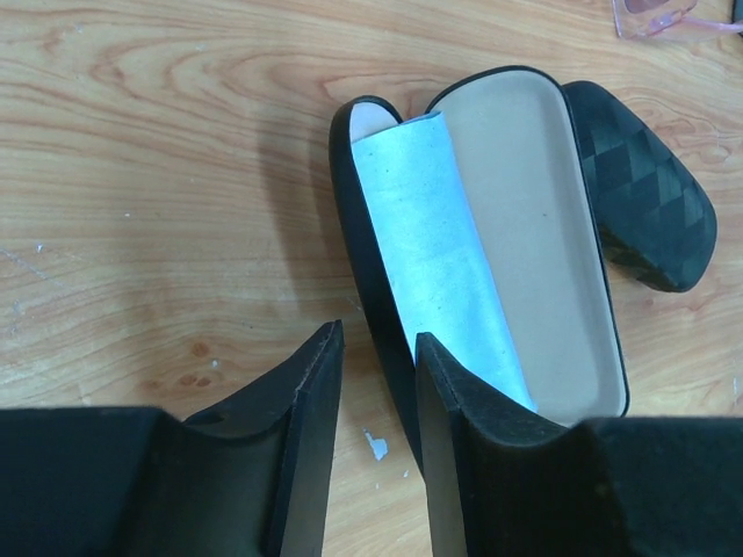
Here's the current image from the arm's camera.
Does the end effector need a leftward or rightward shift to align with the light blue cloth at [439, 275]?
Right.
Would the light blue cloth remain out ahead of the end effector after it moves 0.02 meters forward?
Yes.
